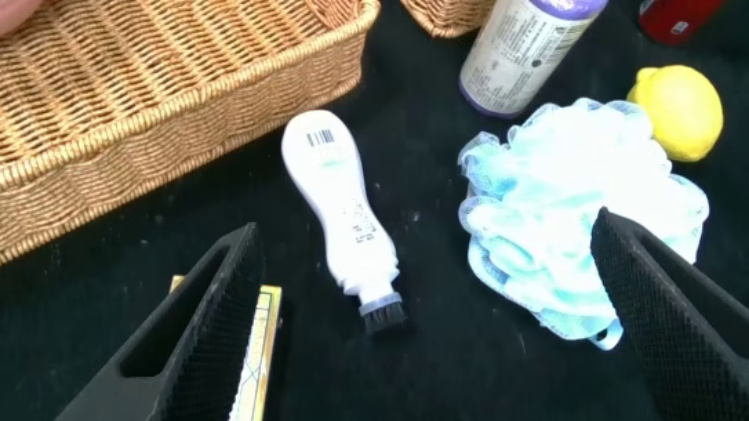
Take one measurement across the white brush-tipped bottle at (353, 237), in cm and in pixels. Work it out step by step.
True span ≈ 14.6 cm
Edges: (304, 114), (388, 325)
Apparent span = √((388 − 304)² + (325 − 114)²) = 227 px
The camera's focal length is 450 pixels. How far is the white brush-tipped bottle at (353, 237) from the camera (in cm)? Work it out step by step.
Distance = focal length × true span / apparent span = 450 × 14.6 / 227 = 28.9 cm
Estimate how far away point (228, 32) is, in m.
0.331
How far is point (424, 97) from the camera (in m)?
0.361
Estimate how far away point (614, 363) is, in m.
0.311
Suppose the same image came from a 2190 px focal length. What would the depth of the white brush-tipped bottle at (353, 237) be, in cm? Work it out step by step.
Distance = focal length × true span / apparent span = 2190 × 14.6 / 227 = 140.9 cm
